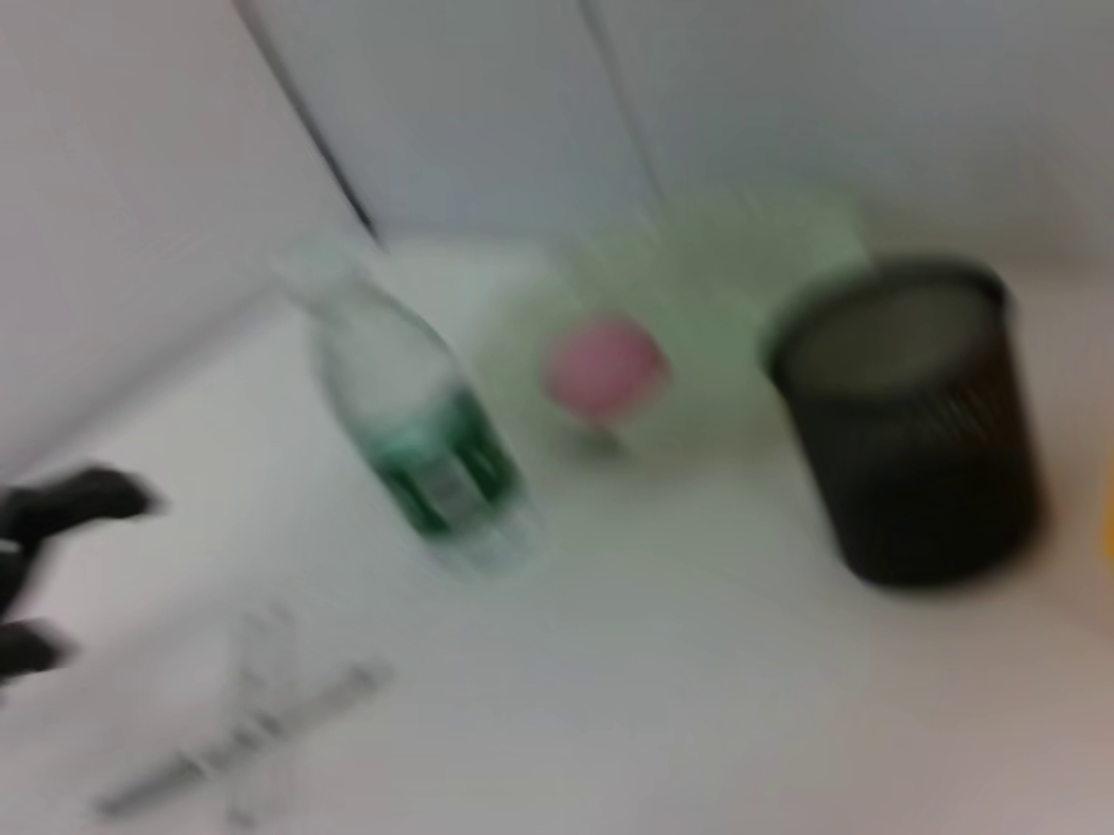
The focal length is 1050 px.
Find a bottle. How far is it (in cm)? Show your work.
Position in the image: (404, 400)
Opposite edges: (350, 437), (462, 373)
Size in the image = √((462 - 350)² + (437 - 373)²) = 129 px
Actual size ≈ 5.7 cm
Distance from the camera = focal length · actual size / size in the image = 1050 · 5.7 / 129 = 46.4 cm
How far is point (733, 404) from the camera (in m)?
0.51
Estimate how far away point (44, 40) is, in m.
0.79
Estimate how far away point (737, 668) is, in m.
0.40
